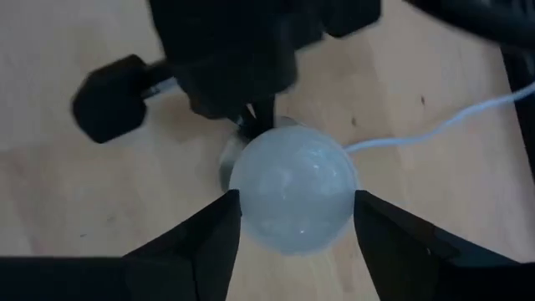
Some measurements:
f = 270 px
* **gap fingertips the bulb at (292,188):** 0.5 centimeters
